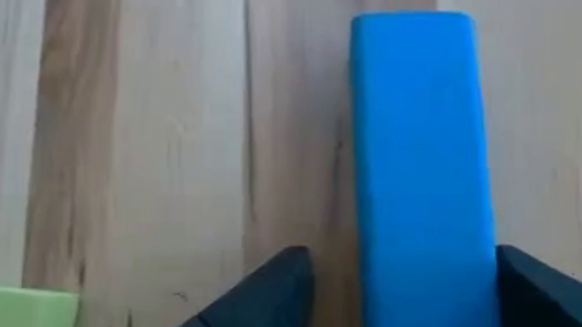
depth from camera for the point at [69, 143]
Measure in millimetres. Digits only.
118

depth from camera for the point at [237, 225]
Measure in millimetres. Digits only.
113

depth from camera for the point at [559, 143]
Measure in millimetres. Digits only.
113

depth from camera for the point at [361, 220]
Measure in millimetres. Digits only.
96

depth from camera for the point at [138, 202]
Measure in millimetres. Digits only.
115

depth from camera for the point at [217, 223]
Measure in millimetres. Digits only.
113

